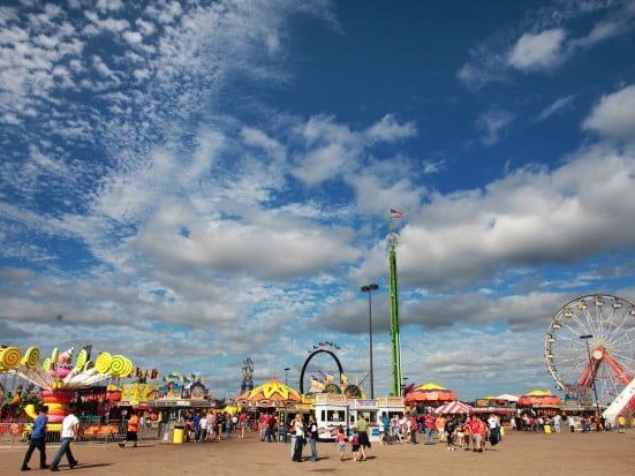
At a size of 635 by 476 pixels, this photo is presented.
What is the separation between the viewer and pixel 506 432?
4012 cm

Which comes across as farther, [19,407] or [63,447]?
[19,407]

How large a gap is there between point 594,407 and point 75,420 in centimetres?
6032

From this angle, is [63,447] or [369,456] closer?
[63,447]

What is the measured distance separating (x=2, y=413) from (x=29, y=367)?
20712 millimetres

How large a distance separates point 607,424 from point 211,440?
36.1m

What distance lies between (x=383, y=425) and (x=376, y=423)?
12.7 ft

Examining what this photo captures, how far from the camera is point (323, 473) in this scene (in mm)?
13621

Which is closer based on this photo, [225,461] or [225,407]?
[225,461]

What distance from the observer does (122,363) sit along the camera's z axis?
2588 centimetres

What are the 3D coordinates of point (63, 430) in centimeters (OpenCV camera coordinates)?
(-686, 521, 1301)

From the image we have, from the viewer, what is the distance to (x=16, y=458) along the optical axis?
16096mm

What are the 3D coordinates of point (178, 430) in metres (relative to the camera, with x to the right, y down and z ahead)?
(-7.34, 10.15, 25.30)

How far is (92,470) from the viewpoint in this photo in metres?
13.0

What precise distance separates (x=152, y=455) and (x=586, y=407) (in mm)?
54883

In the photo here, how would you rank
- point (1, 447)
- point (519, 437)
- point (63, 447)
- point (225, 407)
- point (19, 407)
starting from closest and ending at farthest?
point (63, 447)
point (1, 447)
point (519, 437)
point (19, 407)
point (225, 407)

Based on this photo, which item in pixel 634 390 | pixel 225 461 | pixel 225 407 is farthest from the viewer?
pixel 225 407

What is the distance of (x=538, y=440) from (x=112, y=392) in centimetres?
4586

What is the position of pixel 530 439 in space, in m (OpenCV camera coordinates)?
(13.07, 12.37, 29.35)

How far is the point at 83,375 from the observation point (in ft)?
82.6

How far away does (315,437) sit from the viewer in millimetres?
17716

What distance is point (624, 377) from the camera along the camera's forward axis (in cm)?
5212

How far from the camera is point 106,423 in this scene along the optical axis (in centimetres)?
2920
